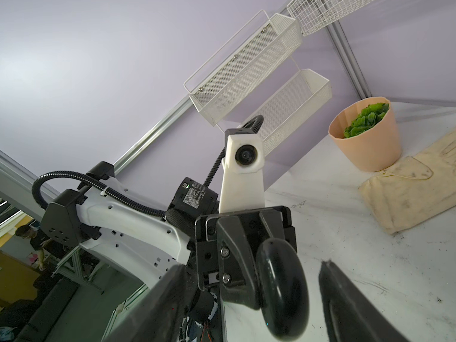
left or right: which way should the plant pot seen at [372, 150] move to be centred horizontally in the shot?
Left.
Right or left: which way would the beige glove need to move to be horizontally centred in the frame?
Left.
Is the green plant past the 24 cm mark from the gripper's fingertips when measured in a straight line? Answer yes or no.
Yes.
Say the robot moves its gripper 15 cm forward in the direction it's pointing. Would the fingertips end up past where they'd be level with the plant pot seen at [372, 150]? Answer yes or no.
No.
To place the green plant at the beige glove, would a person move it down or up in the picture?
Down.
